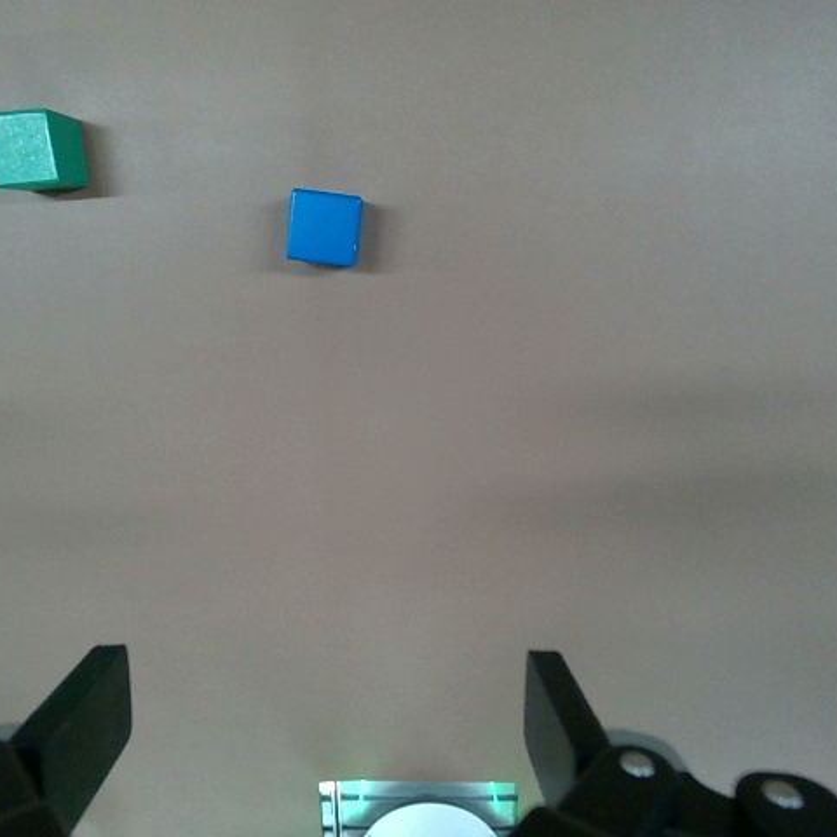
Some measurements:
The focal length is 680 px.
[request] distance gripper fingertips→the blue block at pixel (x=326, y=218)? Use a full sentence.
[reply] The gap between the jaw tips and the blue block at pixel (x=326, y=218) is about 378 mm.
